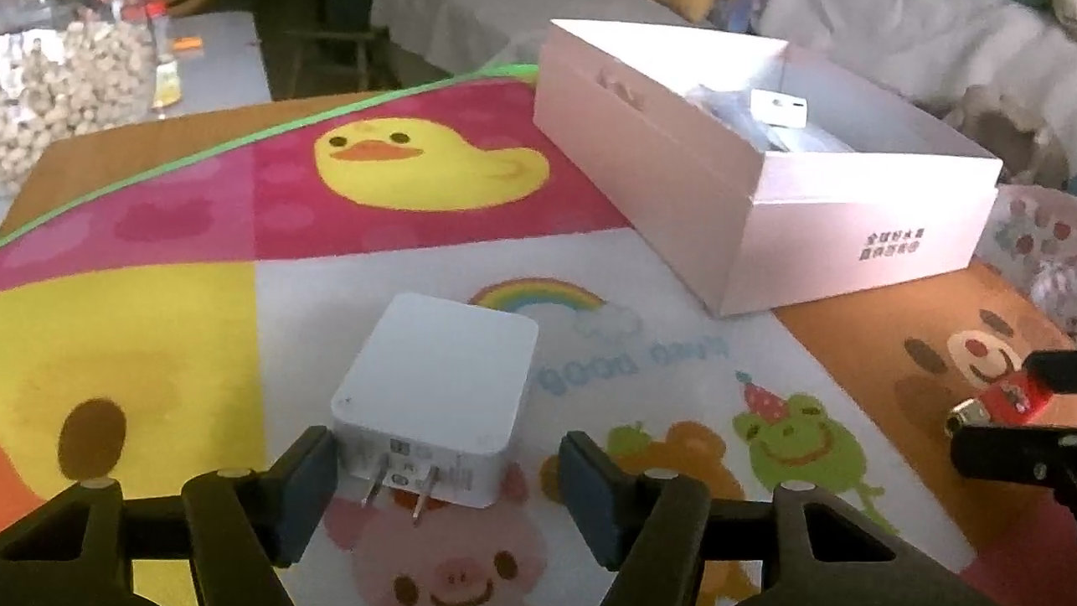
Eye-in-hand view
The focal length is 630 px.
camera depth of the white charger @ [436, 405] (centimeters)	15.2
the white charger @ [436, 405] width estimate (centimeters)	4.5
